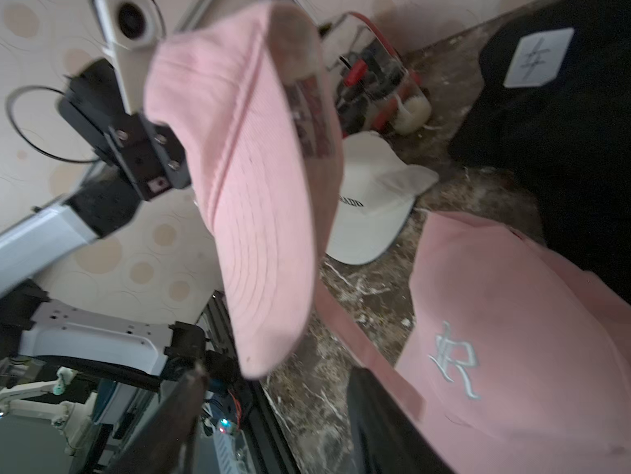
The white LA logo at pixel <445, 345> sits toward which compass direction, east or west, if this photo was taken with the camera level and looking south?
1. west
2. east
1.
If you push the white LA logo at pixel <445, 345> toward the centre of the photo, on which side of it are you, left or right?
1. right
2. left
1.
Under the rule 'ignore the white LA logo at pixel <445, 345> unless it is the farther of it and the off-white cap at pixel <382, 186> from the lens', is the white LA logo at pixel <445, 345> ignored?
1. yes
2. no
1.
